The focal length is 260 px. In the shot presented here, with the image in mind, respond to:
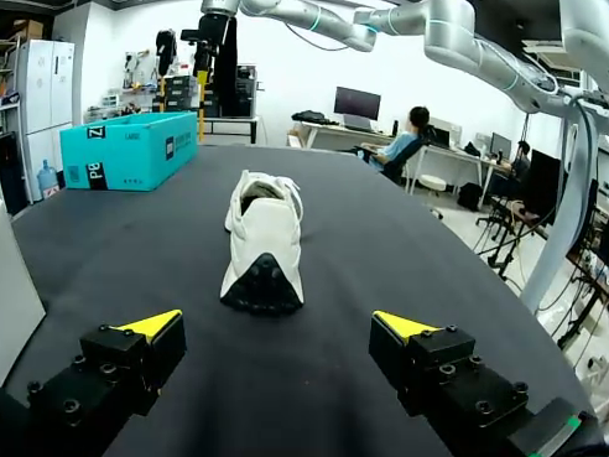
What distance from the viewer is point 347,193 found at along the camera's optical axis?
65.8cm

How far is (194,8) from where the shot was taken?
2288mm

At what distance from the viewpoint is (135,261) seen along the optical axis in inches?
11.75

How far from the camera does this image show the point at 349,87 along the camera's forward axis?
3014 millimetres

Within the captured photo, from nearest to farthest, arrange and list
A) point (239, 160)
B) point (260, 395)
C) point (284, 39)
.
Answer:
point (260, 395) < point (239, 160) < point (284, 39)

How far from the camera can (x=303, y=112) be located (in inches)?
115.45

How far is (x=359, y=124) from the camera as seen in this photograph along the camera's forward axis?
10.124 feet

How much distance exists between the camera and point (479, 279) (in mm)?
369

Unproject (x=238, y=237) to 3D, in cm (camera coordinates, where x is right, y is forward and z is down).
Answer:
(-6.5, 25.1, 0.9)

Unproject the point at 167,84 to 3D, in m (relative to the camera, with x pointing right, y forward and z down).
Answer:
(-1.510, 2.326, -1.620)

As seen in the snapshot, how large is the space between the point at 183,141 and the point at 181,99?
2386mm

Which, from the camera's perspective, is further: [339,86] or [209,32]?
[339,86]

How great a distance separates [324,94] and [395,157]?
1.52 meters

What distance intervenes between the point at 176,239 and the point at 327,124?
2.85m

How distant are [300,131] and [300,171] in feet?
8.40

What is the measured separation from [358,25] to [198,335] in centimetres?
94.6

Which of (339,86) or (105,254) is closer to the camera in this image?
(105,254)

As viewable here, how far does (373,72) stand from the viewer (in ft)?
9.66

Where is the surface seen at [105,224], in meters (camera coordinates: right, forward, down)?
(-0.345, 0.362, -0.003)

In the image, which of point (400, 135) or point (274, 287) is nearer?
point (274, 287)

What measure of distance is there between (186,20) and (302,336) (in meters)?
3.84

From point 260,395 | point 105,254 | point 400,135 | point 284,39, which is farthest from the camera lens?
point 284,39

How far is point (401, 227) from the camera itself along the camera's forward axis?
51.3cm
